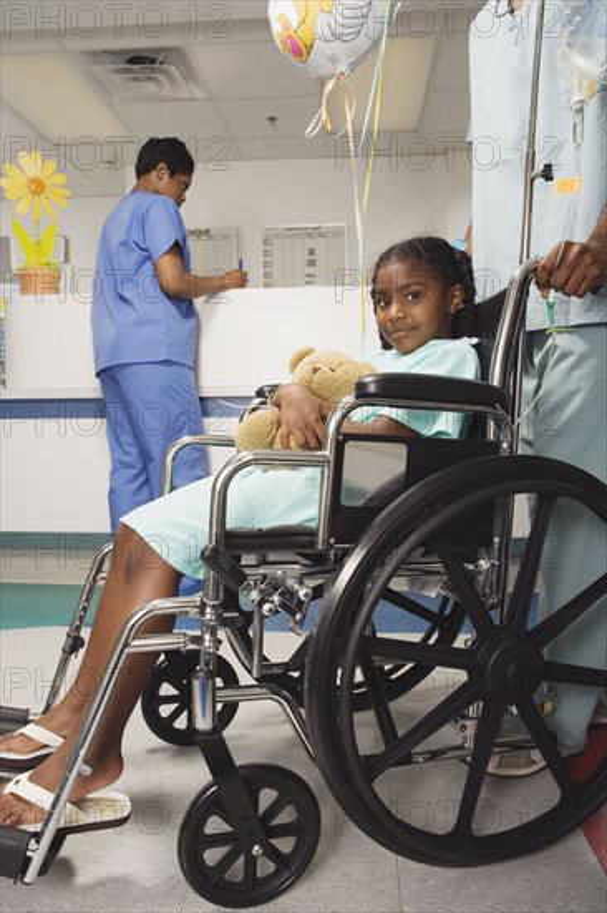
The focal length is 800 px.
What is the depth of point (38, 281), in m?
2.807
